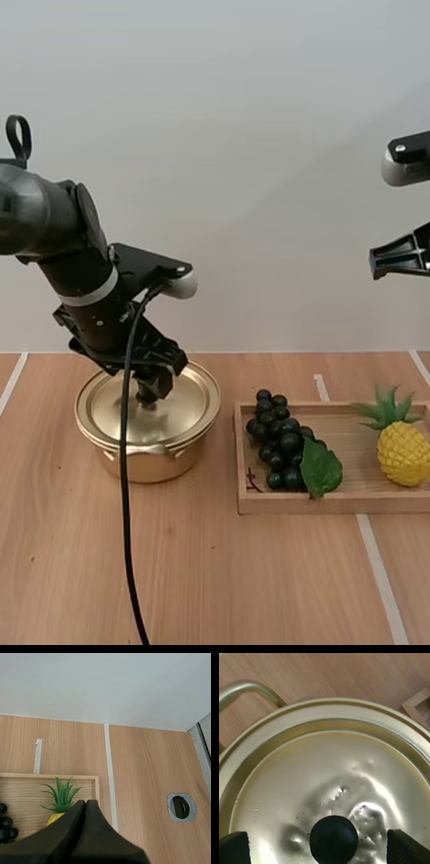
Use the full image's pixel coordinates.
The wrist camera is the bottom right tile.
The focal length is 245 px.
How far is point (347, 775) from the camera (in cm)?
15.0
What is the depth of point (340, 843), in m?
0.121
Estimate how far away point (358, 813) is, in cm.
14.5
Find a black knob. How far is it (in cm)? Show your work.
Location: (333, 841)
Opposite edges: (309, 841), (358, 841)
Apparent span = 358 − 309 = 49 px
Real span ≈ 2.5 cm
Depth = focal length × real span ÷ apparent span = 245 × 2.5 ÷ 49 = 12.5 cm
